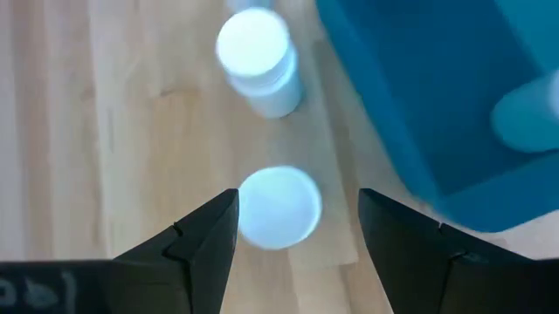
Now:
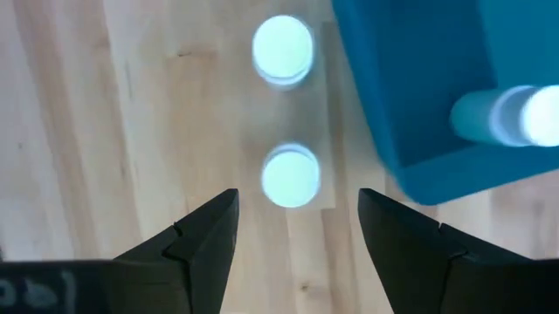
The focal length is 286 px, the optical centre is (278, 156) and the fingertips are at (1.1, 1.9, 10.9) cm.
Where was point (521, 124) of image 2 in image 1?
out of view
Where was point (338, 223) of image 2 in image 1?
[366, 289]
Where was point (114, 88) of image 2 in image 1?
[95, 136]
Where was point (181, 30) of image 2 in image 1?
[165, 69]
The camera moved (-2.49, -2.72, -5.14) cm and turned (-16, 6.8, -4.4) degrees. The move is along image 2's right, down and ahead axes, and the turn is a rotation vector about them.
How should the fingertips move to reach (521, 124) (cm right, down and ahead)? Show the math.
In image 1: out of view, so can't triangulate
Estimated depth: about 16.4 cm
Right of the camera: about 14.2 cm
Down from the camera: about -1.9 cm
Offset = (right, down, depth) - fingertips = (14.2, -1.9, 16.4) - (1.1, 1.9, 10.9) = (13.1, -3.8, 5.5) cm
Between the fingers? no
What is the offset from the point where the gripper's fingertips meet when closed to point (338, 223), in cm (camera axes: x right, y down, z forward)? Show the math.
In image 1: (366, 289)
Lens distortion: small
Corrected for the turn = (366, 289) rotated by (16, -6.8, 4.4) degrees = (318, 203)
Shift in x = 318 - 338 = -20 px
Pixels from centre = 318 - 278 = 40 px
Depth = (focal length * move right - pixels from centre * move ahead) / shift = (286 * (-2.49) - 40 * (-5.14)) / (-20) = (-712.14 - (-205.6)) / (-20) = -506.54 / (-20) = 25.3 cm
Right of the camera = (x - centre x) * depth / focal length = (338 - 278) * 25.3 / 286 = 5.3 cm
Down from the camera = (y - centre y) * depth / focal length = (223 - 156) * 25.3 / 286 = 5.9 cm
Offset = (right, down, depth) - fingertips = (5.3, 5.9, 25.3) - (1.1, 1.9, 10.9) = (4.2, 4.0, 14.4) cm
Between the fingers? no
